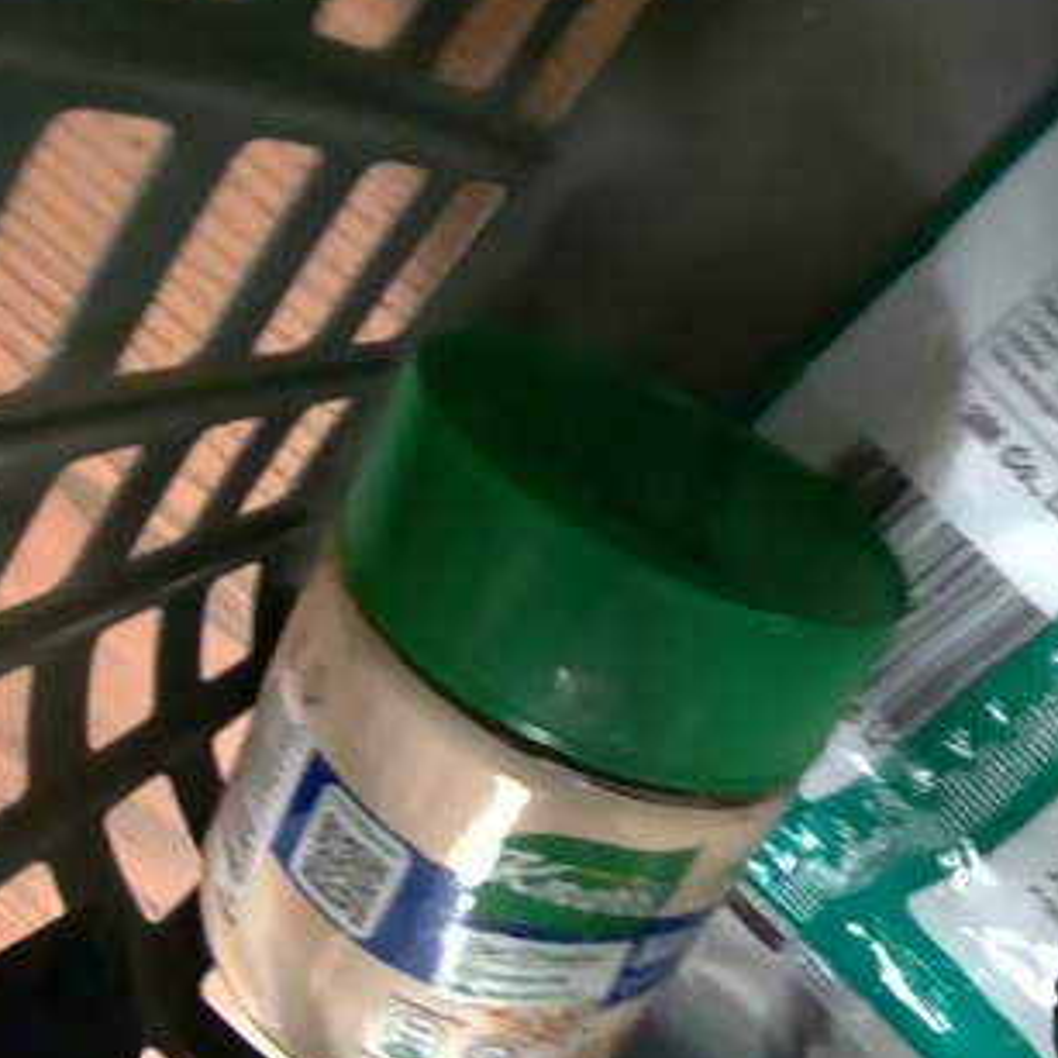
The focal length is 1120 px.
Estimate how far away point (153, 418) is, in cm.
11.4
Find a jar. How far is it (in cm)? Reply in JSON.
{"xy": [601, 601], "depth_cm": 10.5}
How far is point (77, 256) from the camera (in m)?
0.09
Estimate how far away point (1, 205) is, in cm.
7.4
